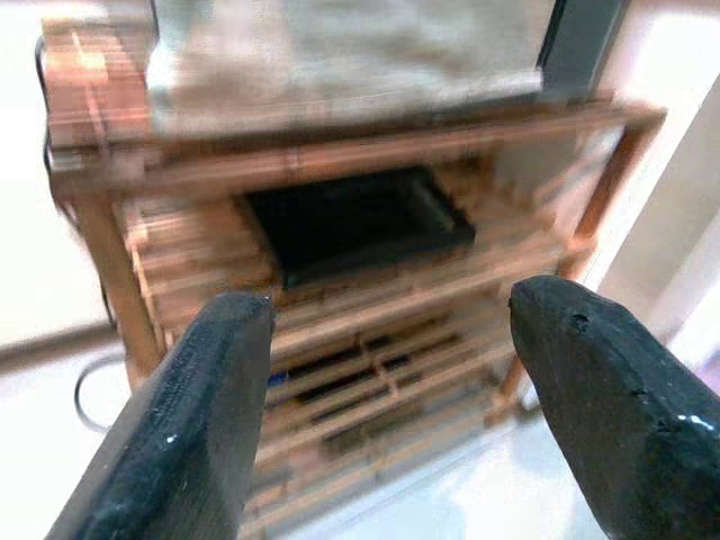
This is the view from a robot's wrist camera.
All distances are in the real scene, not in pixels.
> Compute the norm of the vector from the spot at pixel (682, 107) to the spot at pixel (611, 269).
about 241 mm
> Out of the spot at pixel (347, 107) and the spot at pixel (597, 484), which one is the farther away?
the spot at pixel (347, 107)
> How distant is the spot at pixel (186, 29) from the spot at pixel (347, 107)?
about 116 mm
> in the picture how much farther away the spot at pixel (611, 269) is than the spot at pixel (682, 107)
about 148 mm
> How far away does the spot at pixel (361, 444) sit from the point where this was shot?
about 760 mm
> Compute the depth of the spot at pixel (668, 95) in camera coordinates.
about 526 mm
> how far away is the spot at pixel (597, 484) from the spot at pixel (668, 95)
about 605 mm
